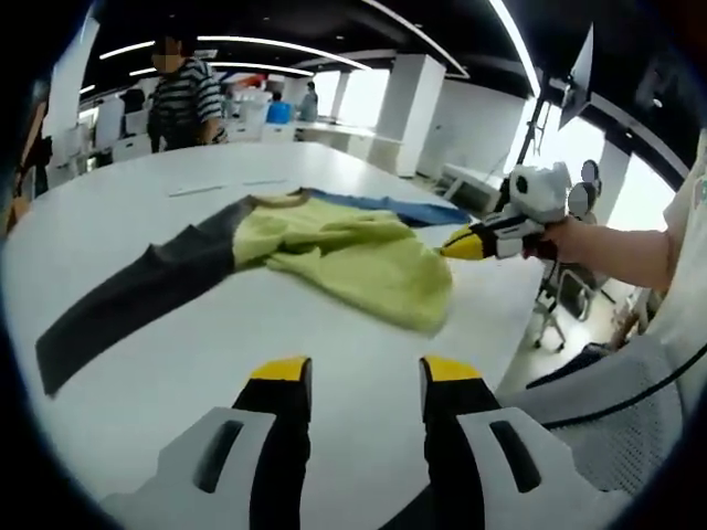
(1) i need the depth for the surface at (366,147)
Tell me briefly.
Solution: Measured from the camera, the surface at (366,147) is 306.8 cm away.
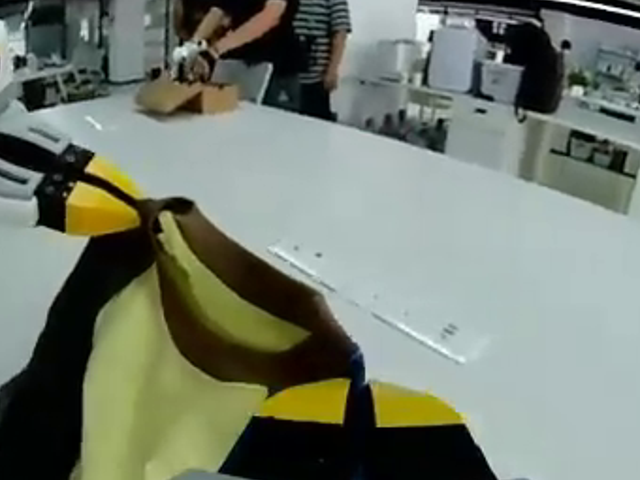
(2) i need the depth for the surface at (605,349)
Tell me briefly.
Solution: Measured from the camera, the surface at (605,349) is 35.2 cm away.
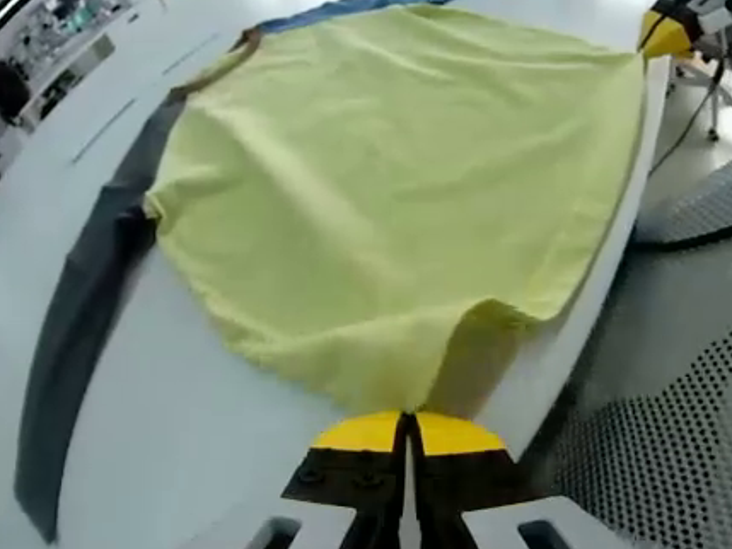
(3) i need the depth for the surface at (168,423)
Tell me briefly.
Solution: Measured from the camera, the surface at (168,423) is 16.0 cm away.
